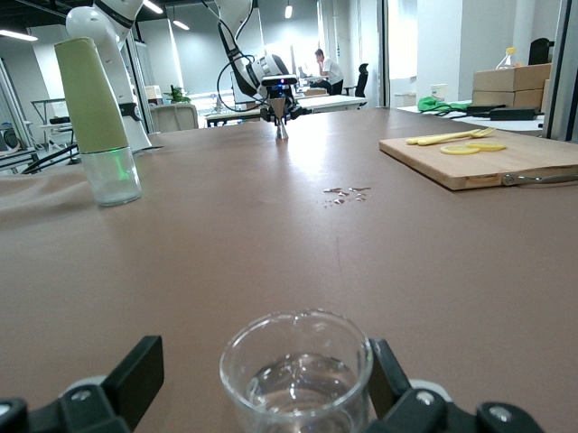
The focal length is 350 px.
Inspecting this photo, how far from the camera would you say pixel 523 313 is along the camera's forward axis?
20.5cm

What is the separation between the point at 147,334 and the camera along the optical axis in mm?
224

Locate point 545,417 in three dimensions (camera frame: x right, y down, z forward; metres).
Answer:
(0.105, 0.083, 0.144)

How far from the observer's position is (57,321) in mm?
249

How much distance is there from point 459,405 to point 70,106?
1.843ft

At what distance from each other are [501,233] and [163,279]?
296mm

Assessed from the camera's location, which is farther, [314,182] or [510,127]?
[510,127]

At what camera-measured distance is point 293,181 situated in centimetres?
55.2

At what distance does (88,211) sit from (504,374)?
0.542 meters

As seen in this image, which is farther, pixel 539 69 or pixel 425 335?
pixel 539 69

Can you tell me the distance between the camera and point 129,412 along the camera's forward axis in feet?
0.388

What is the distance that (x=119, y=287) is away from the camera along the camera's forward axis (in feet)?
0.943

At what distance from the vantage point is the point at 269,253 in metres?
0.317

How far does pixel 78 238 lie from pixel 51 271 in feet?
0.286

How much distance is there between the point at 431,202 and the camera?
1.304ft

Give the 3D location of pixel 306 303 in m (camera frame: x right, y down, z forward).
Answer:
(0.010, 0.058, 0.239)

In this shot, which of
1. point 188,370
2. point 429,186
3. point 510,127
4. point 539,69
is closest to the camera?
point 188,370

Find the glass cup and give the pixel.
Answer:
(296, 372)
